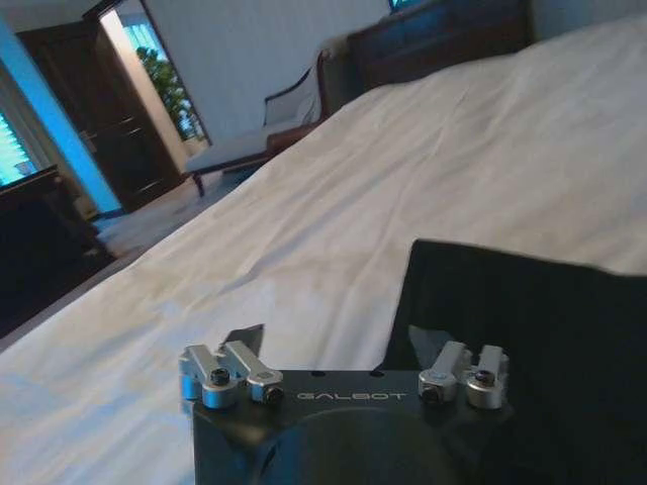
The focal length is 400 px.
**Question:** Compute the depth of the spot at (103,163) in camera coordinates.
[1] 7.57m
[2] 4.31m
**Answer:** [2] 4.31m

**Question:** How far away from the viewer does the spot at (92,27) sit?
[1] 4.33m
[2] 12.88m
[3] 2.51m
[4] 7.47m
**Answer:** [1] 4.33m

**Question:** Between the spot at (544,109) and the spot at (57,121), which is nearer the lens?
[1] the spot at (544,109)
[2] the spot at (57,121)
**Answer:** [1] the spot at (544,109)

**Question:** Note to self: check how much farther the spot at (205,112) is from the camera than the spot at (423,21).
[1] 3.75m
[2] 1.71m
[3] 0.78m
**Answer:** [2] 1.71m

